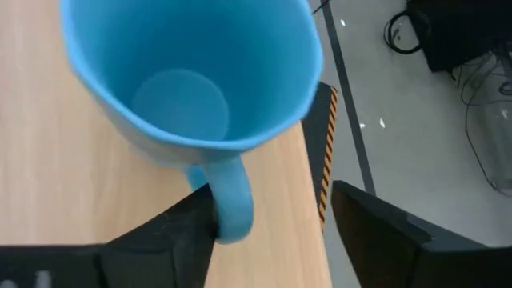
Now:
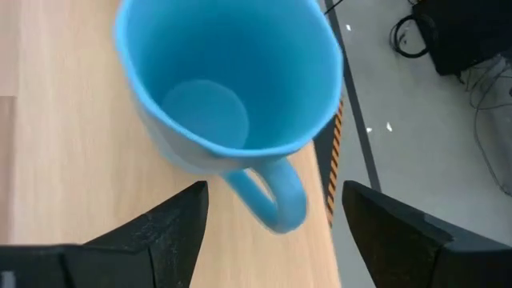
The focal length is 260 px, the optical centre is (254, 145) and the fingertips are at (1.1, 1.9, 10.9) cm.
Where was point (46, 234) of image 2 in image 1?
[20, 235]
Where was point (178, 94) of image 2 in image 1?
[151, 86]
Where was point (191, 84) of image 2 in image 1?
[165, 74]
